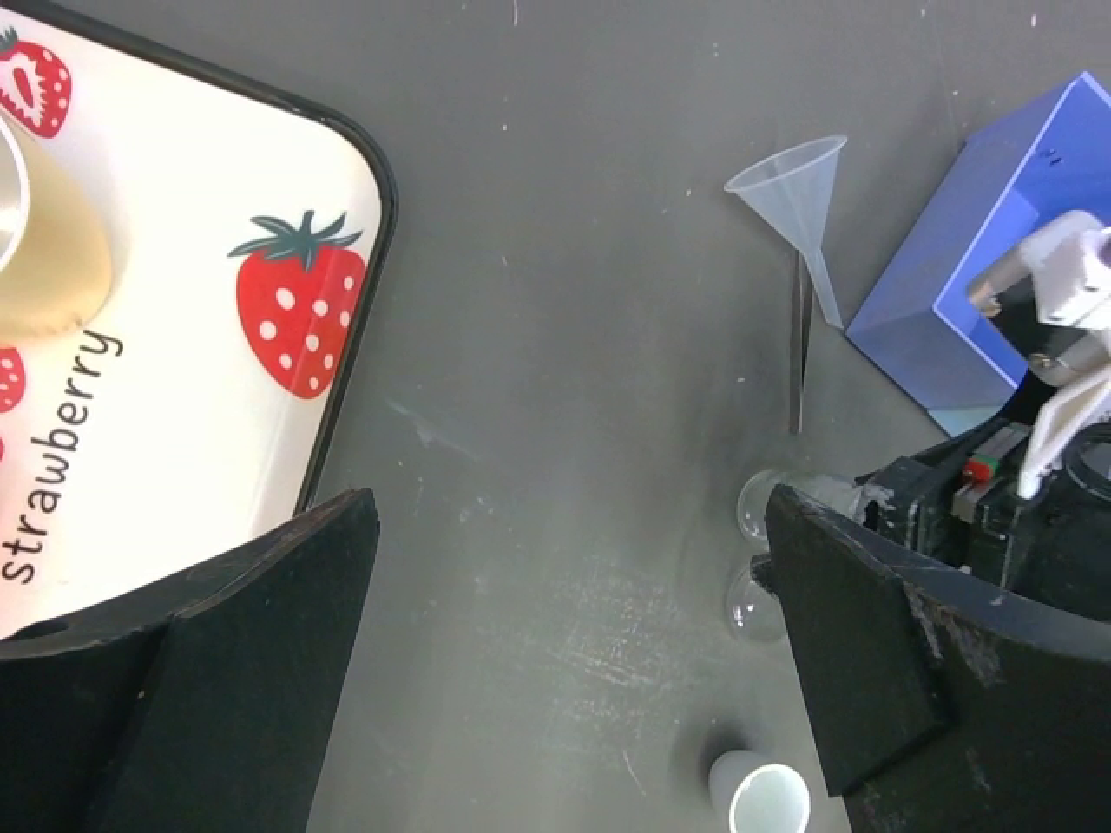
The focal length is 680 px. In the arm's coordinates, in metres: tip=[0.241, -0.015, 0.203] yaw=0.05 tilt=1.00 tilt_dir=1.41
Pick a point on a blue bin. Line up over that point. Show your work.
Blue bin: at (912, 304)
Going straight down, the gripper lands at: (457, 493)
Offset right in the picture: about 0.224 m
Offset up in the picture: about 0.095 m
Picture right, in the arm's axes = (cos(yaw), sin(yaw)) = (cos(0.05), sin(0.05)) = (0.999, 0.050)
Picture up, in the arm's axes = (-sin(yaw), cos(yaw)) = (-0.050, 0.999)
Move = offset right * picture right + offset up * picture up = 0.224 * (0.999, 0.050) + 0.095 * (-0.050, 0.999) = (0.219, 0.106) m
New position = tip + move = (0.241, -0.015) + (0.219, 0.106) = (0.460, 0.091) m
Distance to move = sqrt(0.219^2 + 0.106^2) = 0.243 m
Lined up already (within 0.02 m)? 0.243 >= 0.02, so no
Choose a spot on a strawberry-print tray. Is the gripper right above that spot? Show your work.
Strawberry-print tray: at (167, 429)
Going straight down, the gripper lands at: (457, 493)
Offset right in the picture: about -0.127 m
Offset up in the picture: about 0.028 m
Picture right, in the arm's axes = (cos(yaw), sin(yaw)) = (cos(0.05), sin(0.05)) = (0.999, 0.050)
Picture up, in the arm's axes = (-sin(yaw), cos(yaw)) = (-0.050, 0.999)
Move = offset right * picture right + offset up * picture up = -0.127 * (0.999, 0.050) + 0.028 * (-0.050, 0.999) = (-0.128, 0.022) m
New position = tip + move = (0.241, -0.015) + (-0.128, 0.022) = (0.113, 0.007) m
Distance to move = sqrt((-0.128)^2 + 0.022^2) = 0.130 m
Lined up (within 0.02 m)? 0.130 >= 0.02, so no
